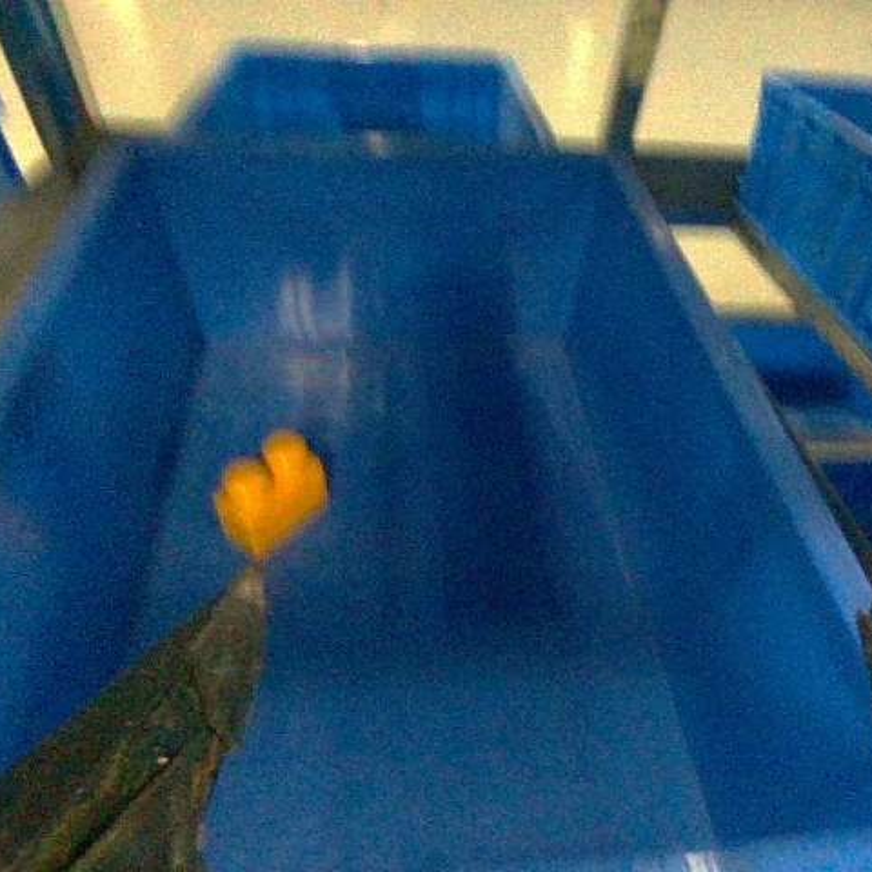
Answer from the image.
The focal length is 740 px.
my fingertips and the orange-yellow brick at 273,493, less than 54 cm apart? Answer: Yes
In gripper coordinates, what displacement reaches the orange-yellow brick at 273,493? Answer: Left by 15.4 cm, down by 19.8 cm and forward by 32.8 cm
